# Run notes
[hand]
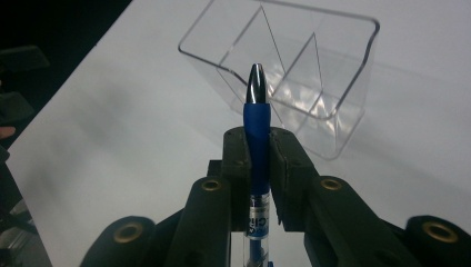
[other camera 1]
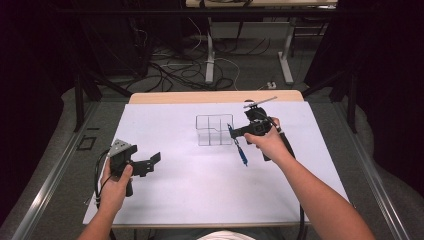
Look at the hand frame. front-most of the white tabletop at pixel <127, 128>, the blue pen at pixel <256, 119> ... blue pen
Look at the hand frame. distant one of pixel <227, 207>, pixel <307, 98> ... pixel <307, 98>
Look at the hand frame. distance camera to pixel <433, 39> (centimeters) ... 21.4
